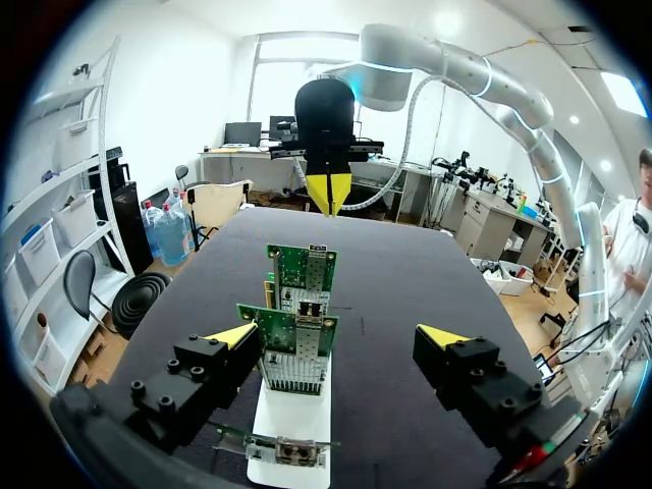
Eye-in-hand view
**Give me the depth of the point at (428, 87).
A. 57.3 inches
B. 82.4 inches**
B

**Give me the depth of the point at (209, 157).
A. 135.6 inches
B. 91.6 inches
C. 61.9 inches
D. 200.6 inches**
B

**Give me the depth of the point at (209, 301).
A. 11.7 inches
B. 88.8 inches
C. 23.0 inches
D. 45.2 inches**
A

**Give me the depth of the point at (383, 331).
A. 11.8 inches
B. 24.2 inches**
A

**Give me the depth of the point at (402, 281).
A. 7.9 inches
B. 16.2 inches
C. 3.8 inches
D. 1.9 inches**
B

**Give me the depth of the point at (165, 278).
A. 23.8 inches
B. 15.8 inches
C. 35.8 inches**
A

